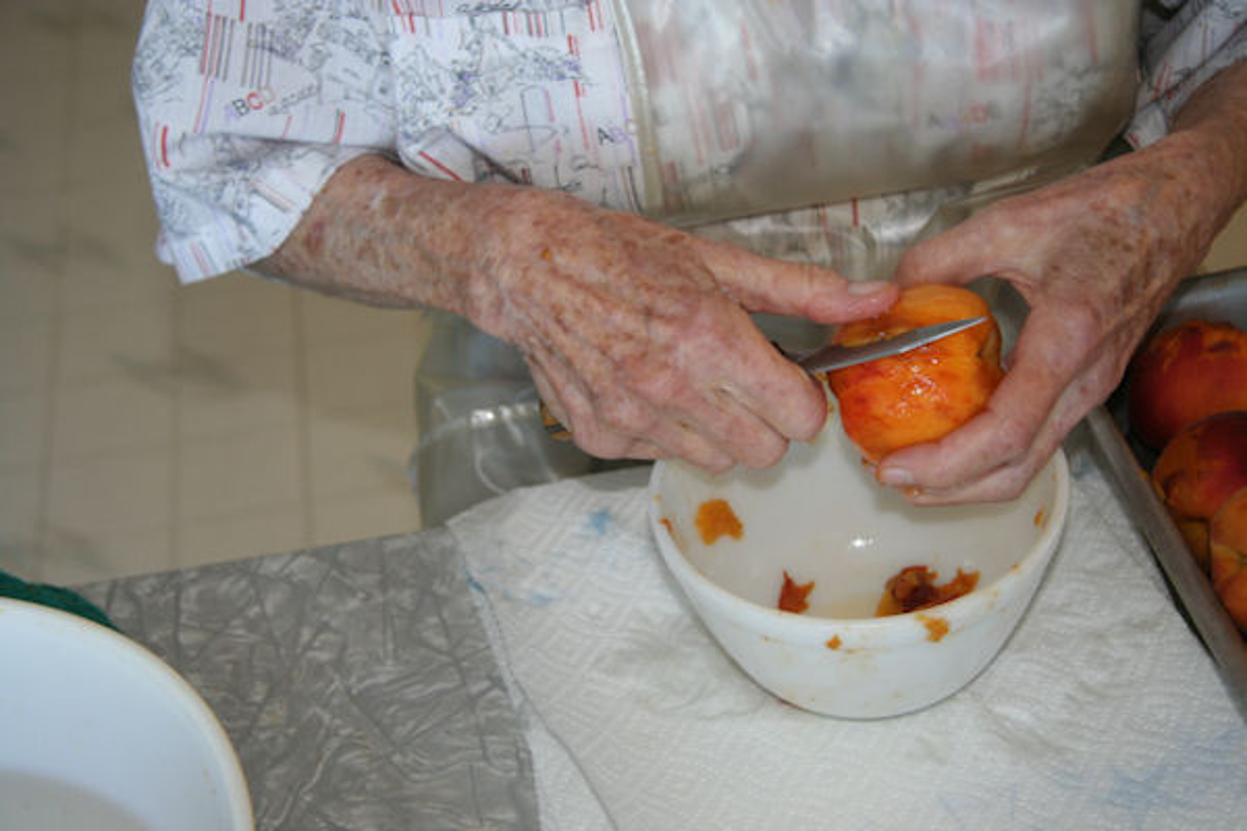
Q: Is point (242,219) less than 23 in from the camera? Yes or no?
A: no
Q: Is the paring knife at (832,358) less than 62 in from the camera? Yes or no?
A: yes
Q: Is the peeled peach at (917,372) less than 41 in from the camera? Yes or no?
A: yes
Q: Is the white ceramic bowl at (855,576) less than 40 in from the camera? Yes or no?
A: yes
